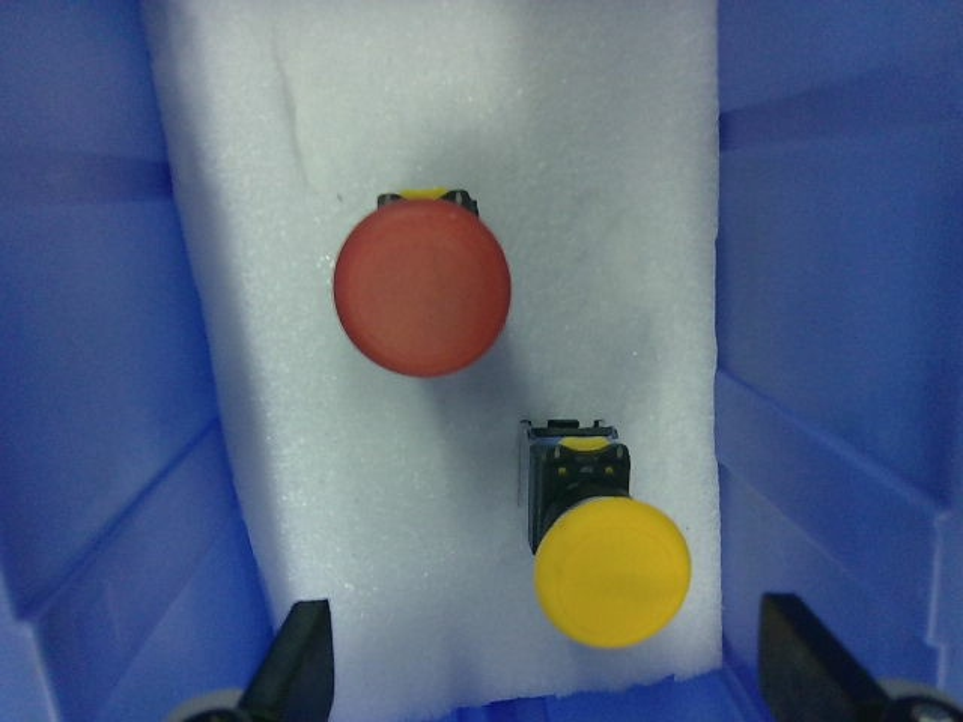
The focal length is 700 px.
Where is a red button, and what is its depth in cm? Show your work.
Location: (423, 282)
Edges: (334, 288), (509, 288)
Apparent span = 509 − 334 = 175 px
True span ≈ 3.7 cm
Distance = focal length × true span ÷ apparent span = 700 × 3.7 ÷ 175 = 14.8 cm
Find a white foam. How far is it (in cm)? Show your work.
Location: (566, 112)
Edges: (215, 361), (714, 358)
Apparent span = √((714 − 215)² + (361 − 358)²) = 499 px
True span ≈ 16.4 cm
Distance = focal length × true span ÷ apparent span = 700 × 16.4 ÷ 499 = 23.0 cm
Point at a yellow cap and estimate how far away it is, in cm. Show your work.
Location: (613, 567)
Edges: (534, 573), (689, 573)
Apparent span = 689 − 534 = 155 px
True span ≈ 3.7 cm
Distance = focal length × true span ÷ apparent span = 700 × 3.7 ÷ 155 = 16.7 cm
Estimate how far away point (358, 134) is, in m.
0.21
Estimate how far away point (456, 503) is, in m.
0.24
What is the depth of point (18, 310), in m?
0.14
